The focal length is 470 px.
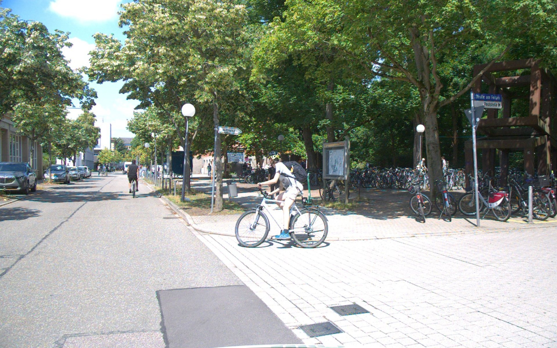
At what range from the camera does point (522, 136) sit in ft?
57.0

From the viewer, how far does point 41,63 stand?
1886cm

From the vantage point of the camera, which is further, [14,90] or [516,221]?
[14,90]

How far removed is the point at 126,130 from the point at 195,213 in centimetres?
3717

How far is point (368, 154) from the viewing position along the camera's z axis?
47.2m

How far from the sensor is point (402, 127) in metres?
43.3

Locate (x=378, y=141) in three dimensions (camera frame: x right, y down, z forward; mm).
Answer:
(10565, -3090, 52097)

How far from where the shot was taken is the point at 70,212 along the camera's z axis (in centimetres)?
1568

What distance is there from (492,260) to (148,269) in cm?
527

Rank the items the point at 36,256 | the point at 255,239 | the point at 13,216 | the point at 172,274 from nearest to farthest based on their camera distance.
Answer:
the point at 172,274 → the point at 36,256 → the point at 255,239 → the point at 13,216

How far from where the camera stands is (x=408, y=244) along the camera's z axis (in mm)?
8598

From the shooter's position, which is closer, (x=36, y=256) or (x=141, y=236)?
(x=36, y=256)

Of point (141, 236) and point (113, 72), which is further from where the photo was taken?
point (113, 72)

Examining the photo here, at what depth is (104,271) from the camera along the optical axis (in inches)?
268

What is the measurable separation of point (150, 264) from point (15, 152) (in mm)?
39990

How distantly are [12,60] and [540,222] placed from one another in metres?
18.4

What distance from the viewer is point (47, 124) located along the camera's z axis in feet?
99.9

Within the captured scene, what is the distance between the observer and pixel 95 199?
2249 cm

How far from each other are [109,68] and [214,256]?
14776 mm

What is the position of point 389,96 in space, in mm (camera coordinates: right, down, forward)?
(4884, -3270, 21537)

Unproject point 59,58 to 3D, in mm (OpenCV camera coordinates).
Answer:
(-9379, -4500, 19602)

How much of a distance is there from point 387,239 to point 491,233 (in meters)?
2.21

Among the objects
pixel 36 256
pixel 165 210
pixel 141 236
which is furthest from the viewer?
pixel 165 210
